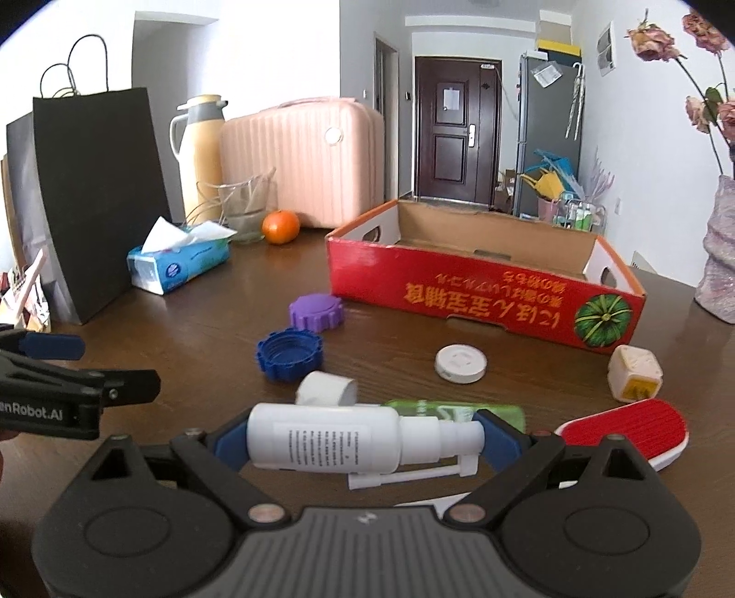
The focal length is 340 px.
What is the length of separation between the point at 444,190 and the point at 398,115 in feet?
4.337

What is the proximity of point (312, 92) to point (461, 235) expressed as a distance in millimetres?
2677

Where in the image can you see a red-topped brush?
[630, 430]

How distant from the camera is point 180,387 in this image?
0.841 ft

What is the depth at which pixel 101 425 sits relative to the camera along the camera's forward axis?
21.1 centimetres

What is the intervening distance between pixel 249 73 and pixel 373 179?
3002mm

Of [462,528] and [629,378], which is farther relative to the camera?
[629,378]

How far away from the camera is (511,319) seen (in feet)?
1.020

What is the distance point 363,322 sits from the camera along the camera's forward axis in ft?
1.118

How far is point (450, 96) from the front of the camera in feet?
12.192

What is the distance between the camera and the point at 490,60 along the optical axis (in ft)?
10.550

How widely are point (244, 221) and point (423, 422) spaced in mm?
538

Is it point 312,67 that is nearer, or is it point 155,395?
point 155,395

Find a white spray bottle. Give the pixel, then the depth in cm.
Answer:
(331, 444), 11.3 cm

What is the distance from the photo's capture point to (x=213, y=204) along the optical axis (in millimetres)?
645

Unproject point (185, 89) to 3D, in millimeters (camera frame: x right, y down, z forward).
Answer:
(-2001, -2648, 2626)

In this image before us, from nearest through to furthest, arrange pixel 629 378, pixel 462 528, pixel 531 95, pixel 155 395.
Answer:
pixel 462 528 < pixel 155 395 < pixel 629 378 < pixel 531 95

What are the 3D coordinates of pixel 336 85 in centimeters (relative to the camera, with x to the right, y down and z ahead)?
(-26.0, -200.3, 223.8)

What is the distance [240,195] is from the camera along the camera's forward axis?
54.8cm
